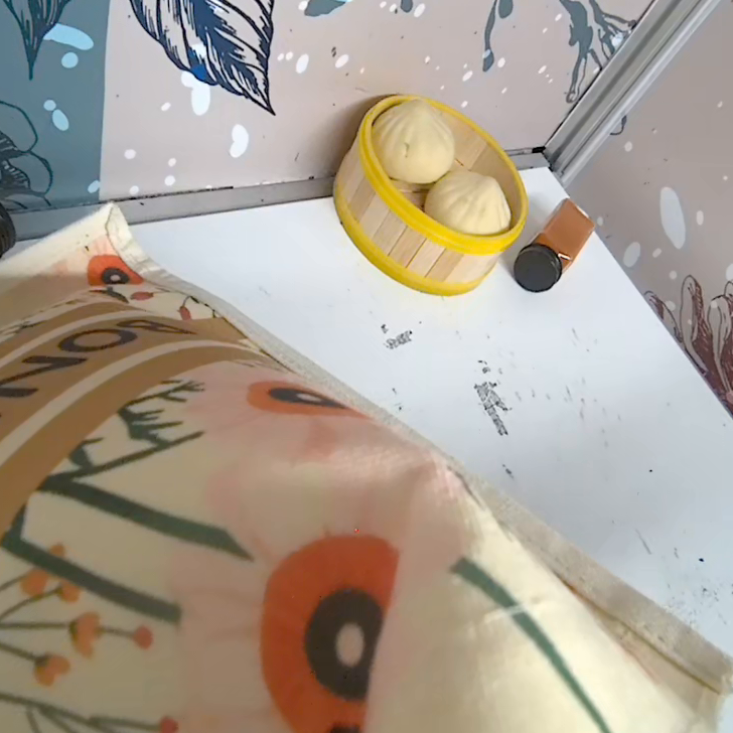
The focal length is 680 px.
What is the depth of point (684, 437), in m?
0.644
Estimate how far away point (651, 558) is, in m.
0.544
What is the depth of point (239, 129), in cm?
54.4
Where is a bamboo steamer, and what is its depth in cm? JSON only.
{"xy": [438, 261], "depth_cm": 56.0}
